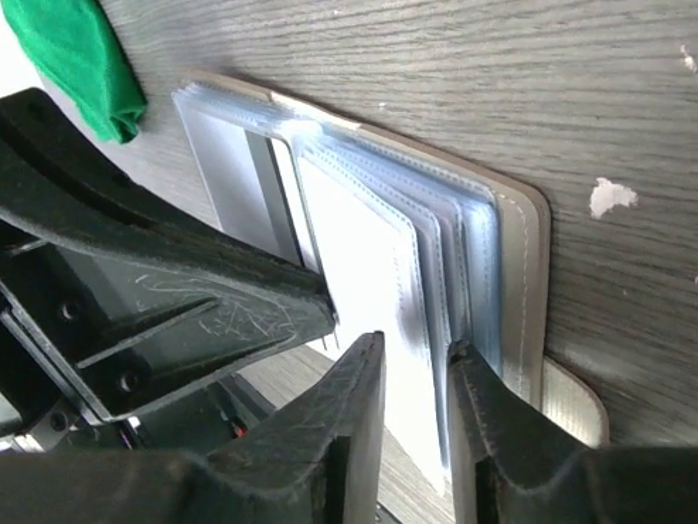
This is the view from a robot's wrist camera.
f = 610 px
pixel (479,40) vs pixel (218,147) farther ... pixel (218,147)
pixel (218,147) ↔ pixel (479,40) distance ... 128 millimeters
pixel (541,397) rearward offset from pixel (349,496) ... 61 millimeters
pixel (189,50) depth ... 234 millimeters
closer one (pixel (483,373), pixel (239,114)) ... pixel (483,373)
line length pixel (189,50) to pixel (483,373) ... 177 millimeters
